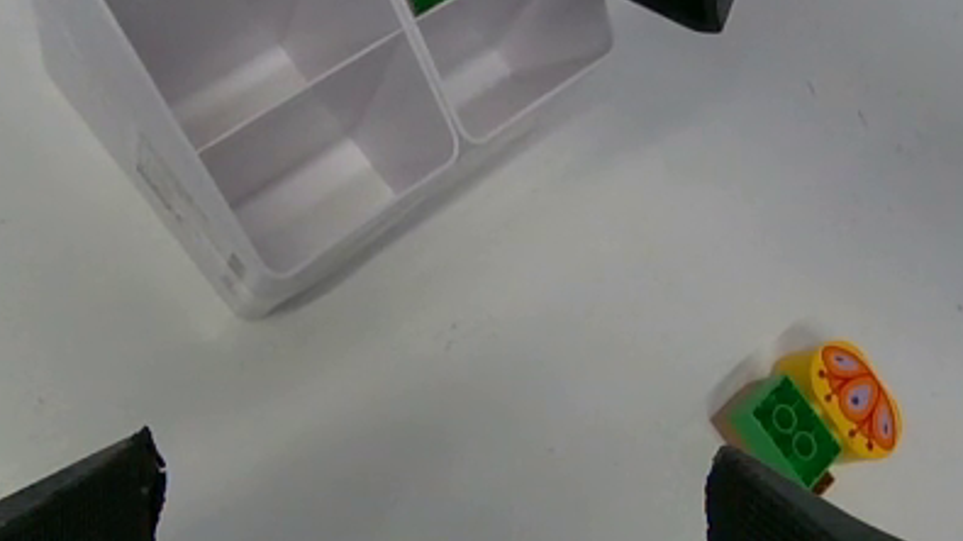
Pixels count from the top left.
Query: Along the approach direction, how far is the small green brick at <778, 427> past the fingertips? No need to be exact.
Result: Looks like 17 cm.
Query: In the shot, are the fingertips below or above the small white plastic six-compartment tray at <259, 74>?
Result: The fingertips appear below the small white plastic six-compartment tray at <259, 74> in the shot.
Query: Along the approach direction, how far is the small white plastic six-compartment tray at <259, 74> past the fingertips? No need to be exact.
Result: Looks like 28 cm.
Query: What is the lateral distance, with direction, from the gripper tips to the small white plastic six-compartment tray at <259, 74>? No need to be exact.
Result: Close to 9 cm left.
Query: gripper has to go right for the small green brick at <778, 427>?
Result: Yes.
